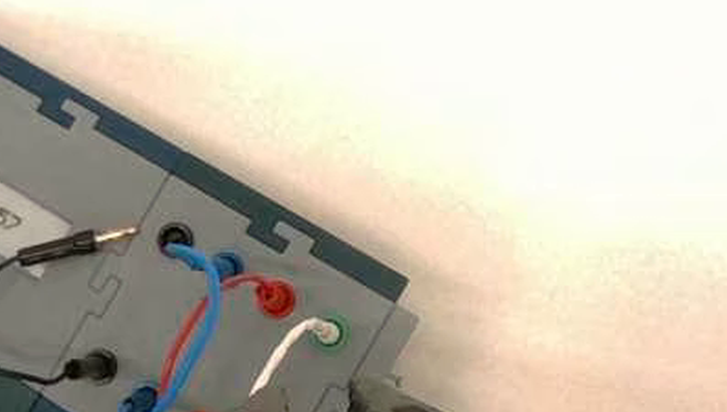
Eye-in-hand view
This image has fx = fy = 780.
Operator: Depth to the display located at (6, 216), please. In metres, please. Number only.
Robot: 0.295
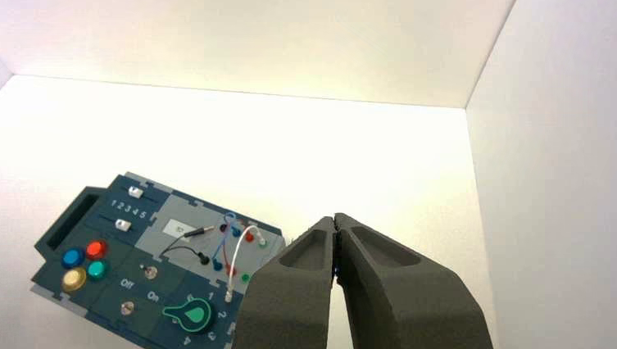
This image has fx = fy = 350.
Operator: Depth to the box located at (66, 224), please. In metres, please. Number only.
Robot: 0.563
